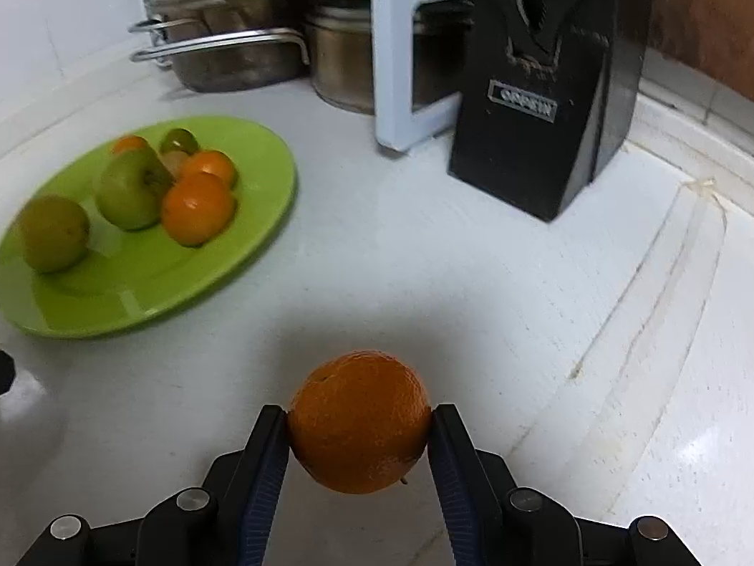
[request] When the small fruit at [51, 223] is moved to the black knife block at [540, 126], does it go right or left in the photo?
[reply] right
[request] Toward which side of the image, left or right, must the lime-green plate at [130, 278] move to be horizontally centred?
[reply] right
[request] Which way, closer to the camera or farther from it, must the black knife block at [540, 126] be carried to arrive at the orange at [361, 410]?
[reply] closer
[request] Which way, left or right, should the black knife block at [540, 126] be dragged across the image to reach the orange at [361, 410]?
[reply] left
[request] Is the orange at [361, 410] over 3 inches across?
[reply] no
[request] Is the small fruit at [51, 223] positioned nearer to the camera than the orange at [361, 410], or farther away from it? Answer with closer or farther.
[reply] farther
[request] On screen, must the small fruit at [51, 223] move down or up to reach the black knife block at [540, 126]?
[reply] up
